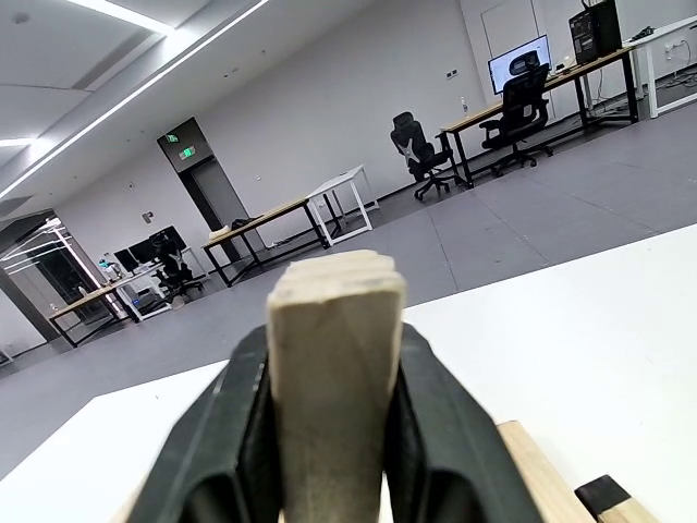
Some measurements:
Relative to the camera, the leg located at (326, 447) sits at a depth of 66 millimeters.
Measured from the camera, the closer of the spot at (651, 426) and the spot at (247, 368) is the spot at (247, 368).
Taking depth into account, the spot at (539, 498) and the leg located at (326, 447) are 182 millimeters apart.
Checking the spot at (539, 498) against the spot at (639, 313), the one with less depth is the spot at (539, 498).
